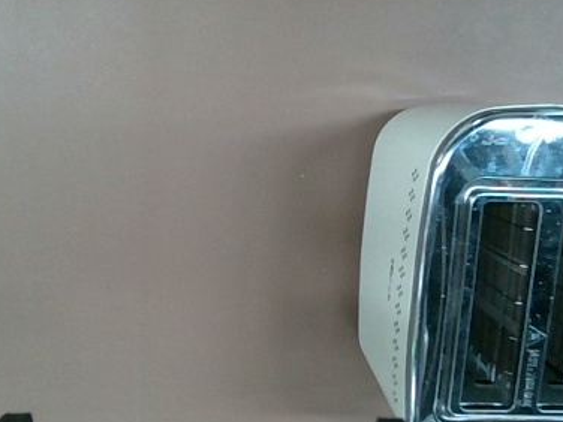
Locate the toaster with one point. column 529, row 300
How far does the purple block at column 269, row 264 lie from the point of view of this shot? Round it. I don't see any purple block in this image.
